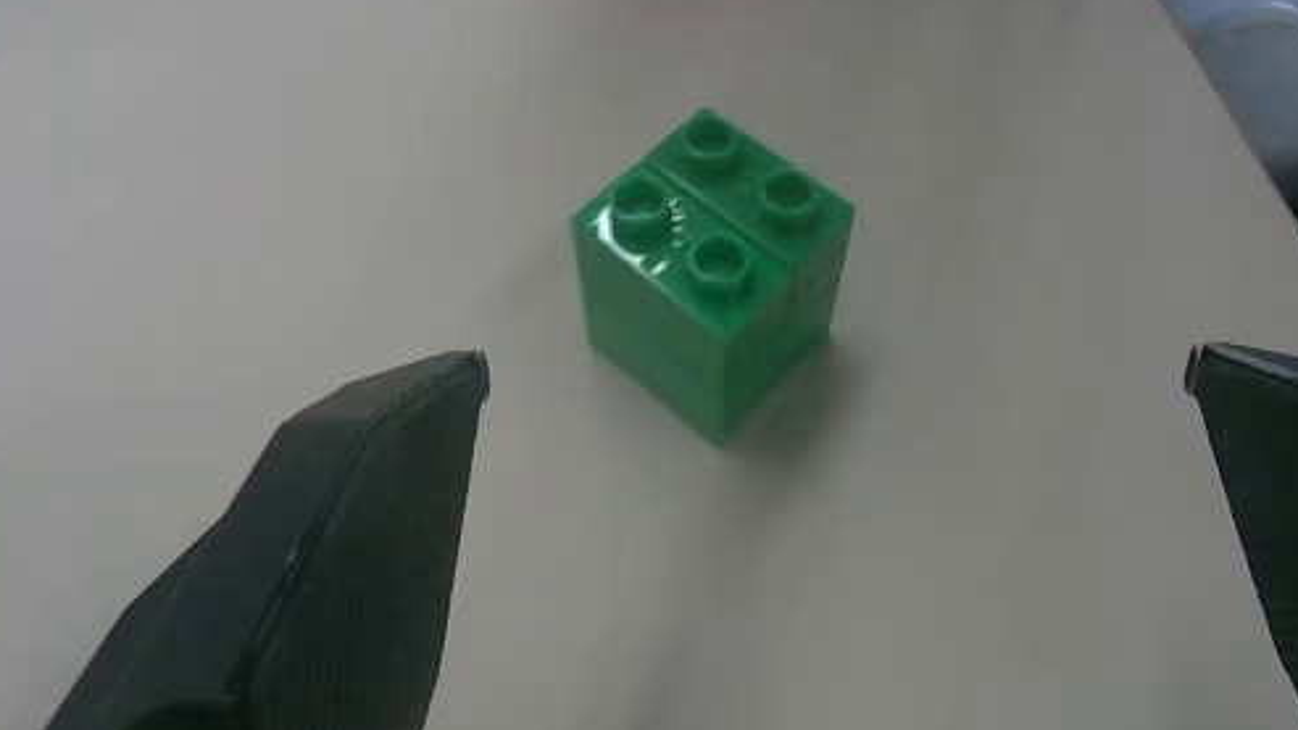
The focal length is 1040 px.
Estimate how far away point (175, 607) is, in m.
0.061
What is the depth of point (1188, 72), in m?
0.215
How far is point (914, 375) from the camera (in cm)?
17.7
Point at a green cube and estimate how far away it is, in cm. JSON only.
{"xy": [714, 249], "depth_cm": 15.3}
